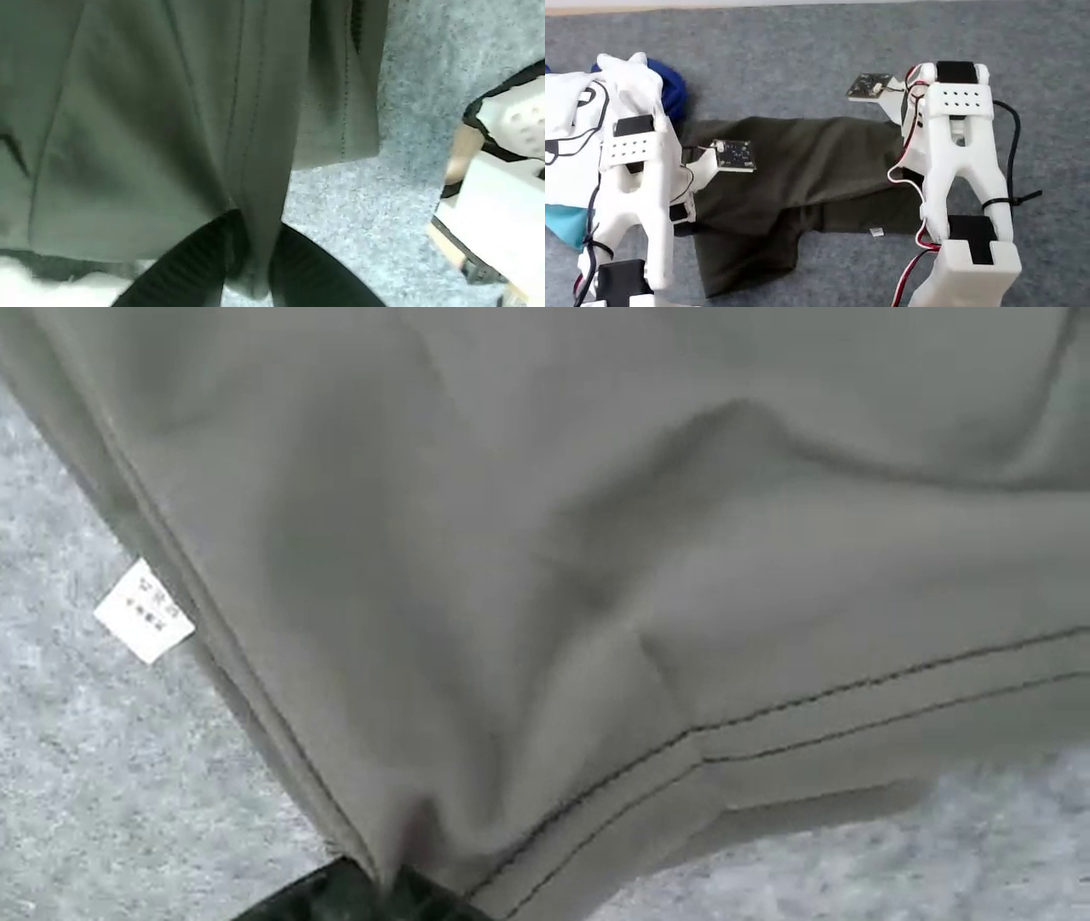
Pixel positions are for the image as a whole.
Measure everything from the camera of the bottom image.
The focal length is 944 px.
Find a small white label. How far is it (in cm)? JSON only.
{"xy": [141, 608], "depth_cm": 18.1}
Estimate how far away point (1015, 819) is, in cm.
17.9
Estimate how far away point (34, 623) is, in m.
0.186
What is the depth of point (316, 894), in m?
0.123
